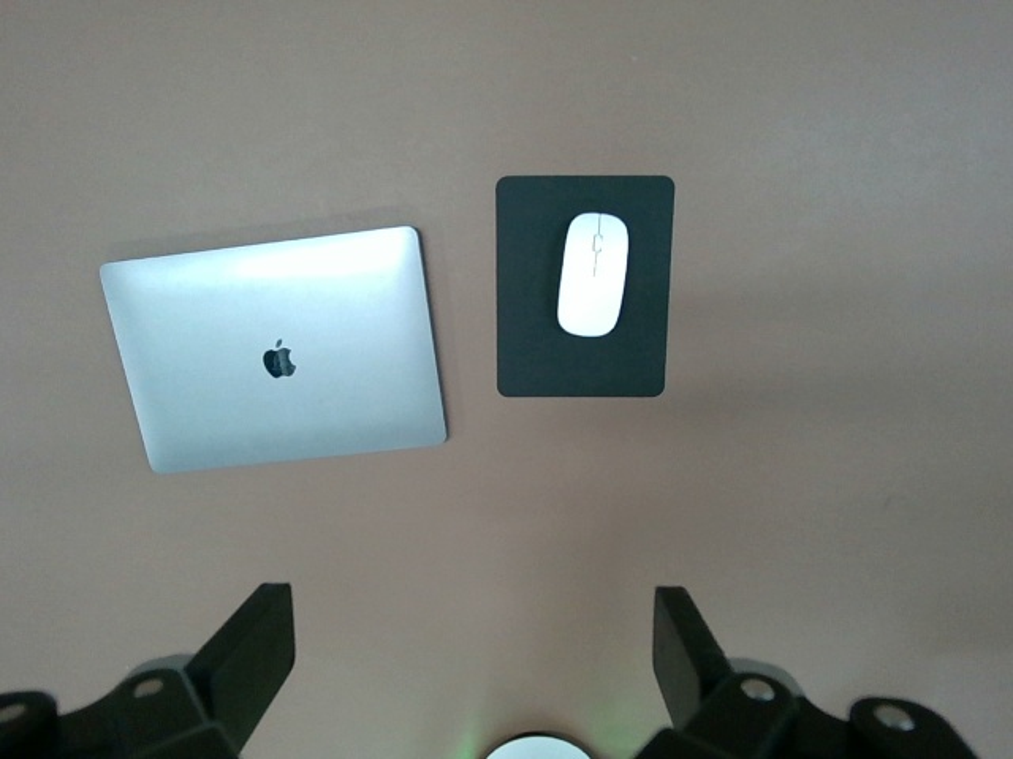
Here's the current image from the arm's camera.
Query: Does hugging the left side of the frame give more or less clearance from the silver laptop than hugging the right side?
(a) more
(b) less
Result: b
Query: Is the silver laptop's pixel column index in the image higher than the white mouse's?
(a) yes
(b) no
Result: b
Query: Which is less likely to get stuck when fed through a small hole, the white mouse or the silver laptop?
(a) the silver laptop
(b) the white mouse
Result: b
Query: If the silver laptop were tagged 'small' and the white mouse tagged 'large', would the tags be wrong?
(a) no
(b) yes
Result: b
